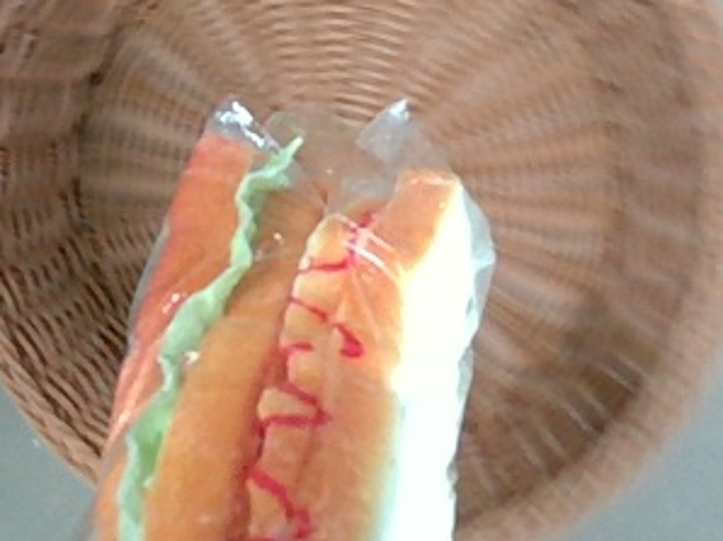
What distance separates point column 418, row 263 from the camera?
It's about 5.9 inches away.

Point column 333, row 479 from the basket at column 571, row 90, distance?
10.5 inches

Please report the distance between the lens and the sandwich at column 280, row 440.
Close to 4.7 inches.

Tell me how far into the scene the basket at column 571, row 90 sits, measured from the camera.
Looks like 13.9 inches.

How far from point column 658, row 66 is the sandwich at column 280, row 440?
The distance is about 9.9 inches.

